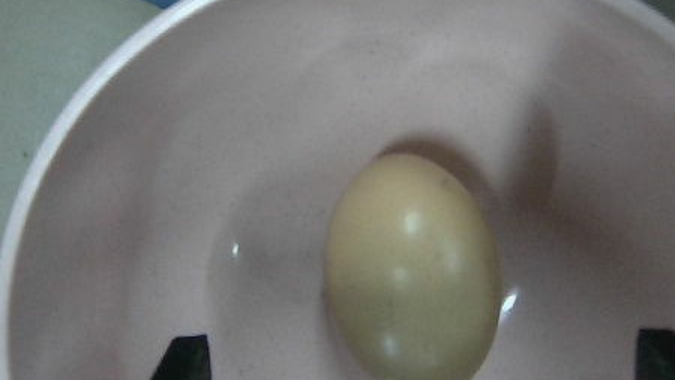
the egg offset left or right (m; use signs: + is left)	+0.002
